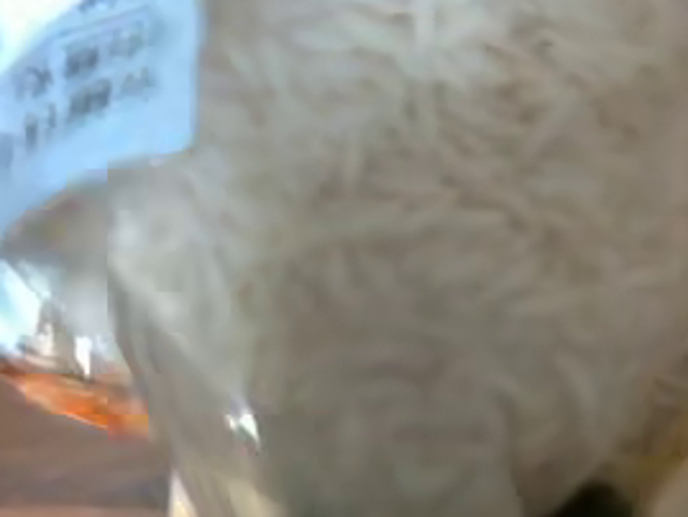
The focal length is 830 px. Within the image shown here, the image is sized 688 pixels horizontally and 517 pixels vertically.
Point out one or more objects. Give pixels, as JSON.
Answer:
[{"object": "bag", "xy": [476, 185]}]

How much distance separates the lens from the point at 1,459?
131 mm

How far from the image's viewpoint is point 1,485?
132 mm

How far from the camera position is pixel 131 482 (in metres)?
0.125

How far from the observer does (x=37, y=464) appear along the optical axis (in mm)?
130
